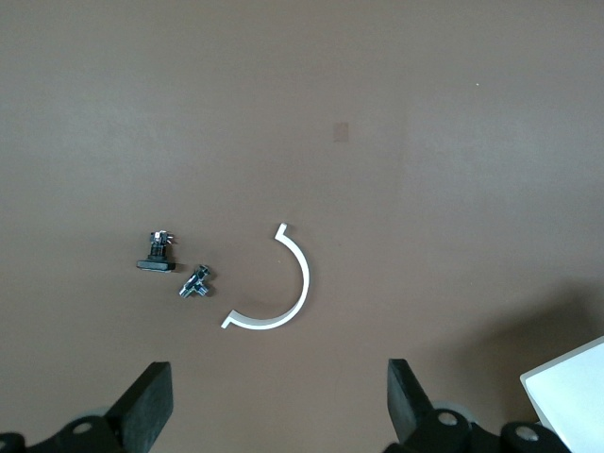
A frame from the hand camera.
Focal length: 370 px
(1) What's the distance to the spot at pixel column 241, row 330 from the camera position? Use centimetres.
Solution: It's roughly 60.5 centimetres from the lens.
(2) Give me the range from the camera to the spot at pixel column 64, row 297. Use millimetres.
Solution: Estimated at 616 millimetres.
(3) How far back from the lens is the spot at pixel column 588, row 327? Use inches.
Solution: It's 22.5 inches away.
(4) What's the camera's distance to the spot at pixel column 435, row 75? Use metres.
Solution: Roughly 0.543 metres from the viewpoint.
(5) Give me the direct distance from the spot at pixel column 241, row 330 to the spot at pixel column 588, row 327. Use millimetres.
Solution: Around 554 millimetres, point to point.
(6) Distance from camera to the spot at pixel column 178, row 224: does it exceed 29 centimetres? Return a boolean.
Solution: true
